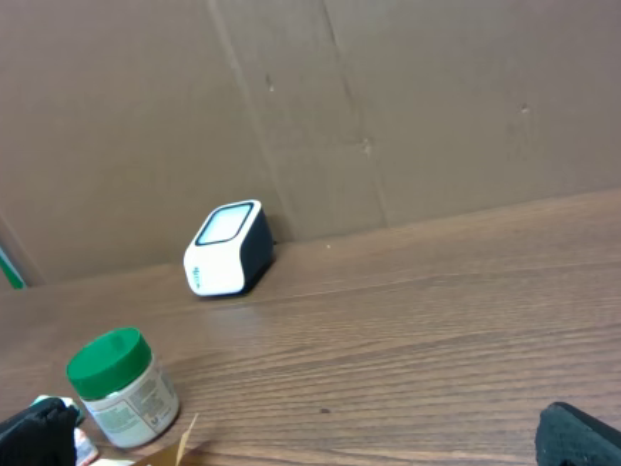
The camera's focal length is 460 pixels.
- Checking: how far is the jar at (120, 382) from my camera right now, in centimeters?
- Approx. 36.9 centimeters
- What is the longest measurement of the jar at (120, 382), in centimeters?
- Approx. 9.8 centimeters
